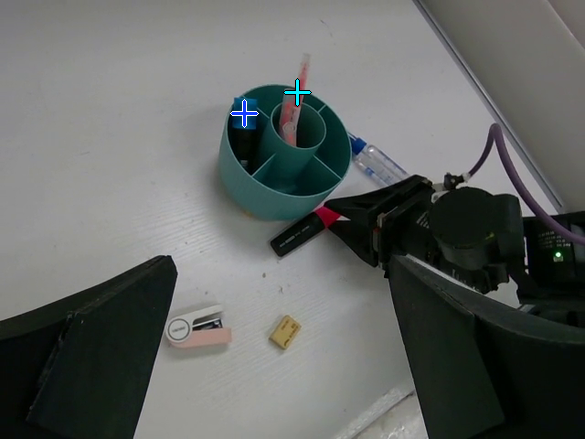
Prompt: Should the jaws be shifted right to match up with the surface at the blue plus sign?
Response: No

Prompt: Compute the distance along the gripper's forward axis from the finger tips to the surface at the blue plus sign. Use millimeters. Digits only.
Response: 254

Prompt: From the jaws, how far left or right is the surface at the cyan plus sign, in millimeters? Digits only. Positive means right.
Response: 9

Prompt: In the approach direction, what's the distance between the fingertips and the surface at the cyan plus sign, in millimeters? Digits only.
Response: 259

